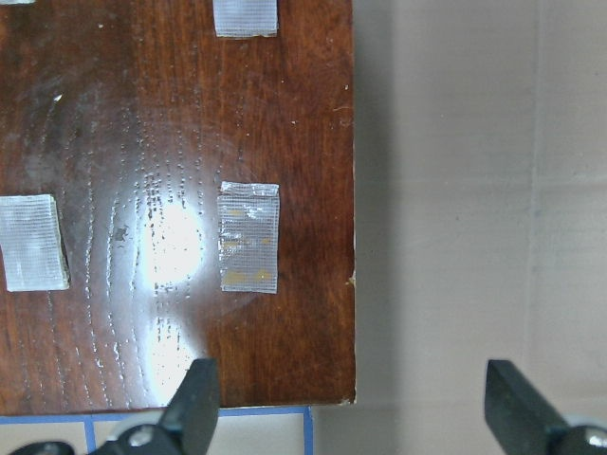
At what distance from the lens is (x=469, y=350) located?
0.450m

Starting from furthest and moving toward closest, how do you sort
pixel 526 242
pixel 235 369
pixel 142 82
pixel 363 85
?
pixel 526 242 → pixel 363 85 → pixel 235 369 → pixel 142 82

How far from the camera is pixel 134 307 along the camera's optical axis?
244 mm

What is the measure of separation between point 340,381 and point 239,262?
88 millimetres

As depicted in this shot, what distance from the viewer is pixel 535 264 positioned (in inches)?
17.12

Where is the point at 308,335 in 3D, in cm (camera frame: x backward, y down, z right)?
(-24.5, 6.0, -0.1)

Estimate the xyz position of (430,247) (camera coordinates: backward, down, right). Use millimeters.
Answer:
(-429, 21, 115)

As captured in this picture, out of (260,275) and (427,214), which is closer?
(260,275)

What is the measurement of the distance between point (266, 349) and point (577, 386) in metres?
0.385

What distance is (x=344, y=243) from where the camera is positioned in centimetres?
23.7

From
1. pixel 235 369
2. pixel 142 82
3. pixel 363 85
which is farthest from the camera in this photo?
pixel 363 85

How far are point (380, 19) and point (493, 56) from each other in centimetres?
10.7

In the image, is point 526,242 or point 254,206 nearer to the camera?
point 254,206

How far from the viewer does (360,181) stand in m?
0.416

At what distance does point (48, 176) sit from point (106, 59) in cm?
6.8

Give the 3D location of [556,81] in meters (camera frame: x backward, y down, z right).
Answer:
(-0.403, -0.132, 0.223)

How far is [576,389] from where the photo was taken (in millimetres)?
463

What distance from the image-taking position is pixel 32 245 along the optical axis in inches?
9.30

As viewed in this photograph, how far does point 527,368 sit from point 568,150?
0.222 metres

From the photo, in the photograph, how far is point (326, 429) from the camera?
46.6 cm

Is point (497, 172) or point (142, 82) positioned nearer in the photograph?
point (142, 82)

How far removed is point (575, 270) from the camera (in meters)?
0.437

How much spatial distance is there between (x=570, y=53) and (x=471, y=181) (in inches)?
5.60
